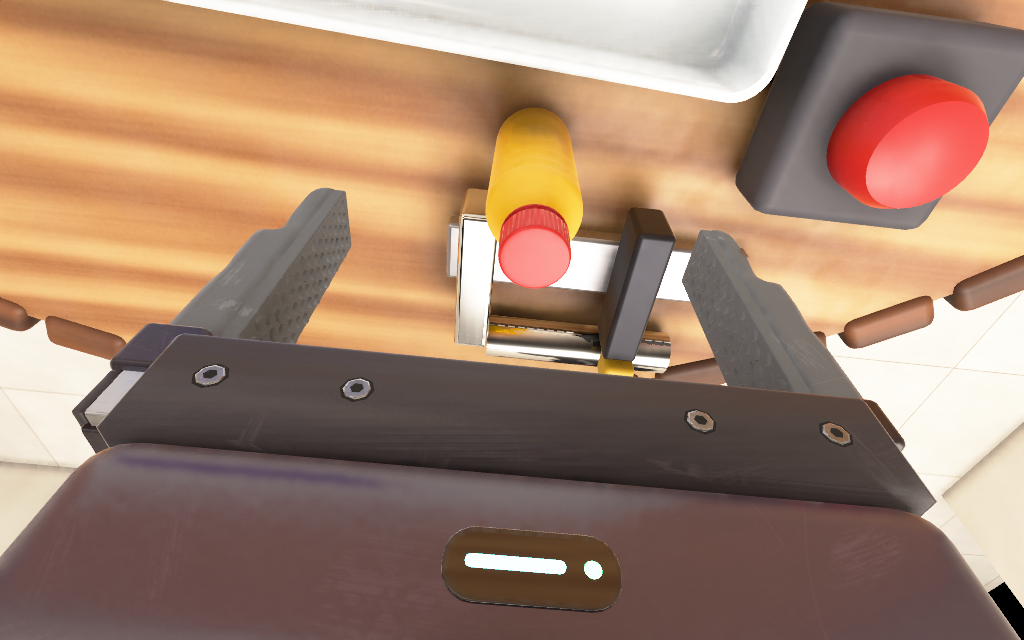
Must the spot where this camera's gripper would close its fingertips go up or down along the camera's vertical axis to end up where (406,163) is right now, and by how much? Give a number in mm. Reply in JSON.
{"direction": "up", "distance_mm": 61}

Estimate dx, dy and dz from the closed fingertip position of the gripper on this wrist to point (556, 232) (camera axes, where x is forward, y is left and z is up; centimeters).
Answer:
(0.7, -1.2, 0.3)

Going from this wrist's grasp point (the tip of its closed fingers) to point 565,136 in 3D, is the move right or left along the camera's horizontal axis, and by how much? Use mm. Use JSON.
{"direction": "right", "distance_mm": 23}

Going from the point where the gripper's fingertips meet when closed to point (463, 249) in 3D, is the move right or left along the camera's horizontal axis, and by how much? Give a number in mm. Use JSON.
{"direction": "left", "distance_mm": 28}

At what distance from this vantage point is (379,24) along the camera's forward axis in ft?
0.643

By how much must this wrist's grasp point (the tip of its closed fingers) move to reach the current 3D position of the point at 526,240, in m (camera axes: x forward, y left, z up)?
(0.009, -0.002, 0.000)

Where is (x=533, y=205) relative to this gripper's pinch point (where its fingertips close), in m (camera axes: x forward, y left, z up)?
(0.018, -0.005, 0.015)

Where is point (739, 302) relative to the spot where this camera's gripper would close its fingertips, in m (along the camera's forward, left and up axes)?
(-0.034, -0.055, -0.022)

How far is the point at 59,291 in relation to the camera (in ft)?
1.116

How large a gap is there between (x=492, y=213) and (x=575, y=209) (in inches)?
1.29

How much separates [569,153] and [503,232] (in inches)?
2.77

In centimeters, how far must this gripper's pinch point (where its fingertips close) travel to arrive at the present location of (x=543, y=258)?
1.6

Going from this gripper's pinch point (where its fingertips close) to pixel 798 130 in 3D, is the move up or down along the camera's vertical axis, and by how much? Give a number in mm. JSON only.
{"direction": "up", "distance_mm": 58}

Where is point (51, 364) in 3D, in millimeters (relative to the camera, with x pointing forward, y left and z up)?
(1431, 1325, -128)

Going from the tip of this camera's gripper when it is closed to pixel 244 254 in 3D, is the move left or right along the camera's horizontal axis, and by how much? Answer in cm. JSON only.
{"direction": "left", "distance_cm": 6.7}

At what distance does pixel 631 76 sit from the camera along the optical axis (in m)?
0.202

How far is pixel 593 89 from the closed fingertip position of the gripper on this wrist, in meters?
0.133

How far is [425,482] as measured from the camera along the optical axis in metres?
0.060

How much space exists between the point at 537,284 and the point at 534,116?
0.347 feet

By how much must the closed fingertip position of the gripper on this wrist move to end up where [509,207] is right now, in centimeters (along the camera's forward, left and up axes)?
(2.7, 0.4, 1.6)
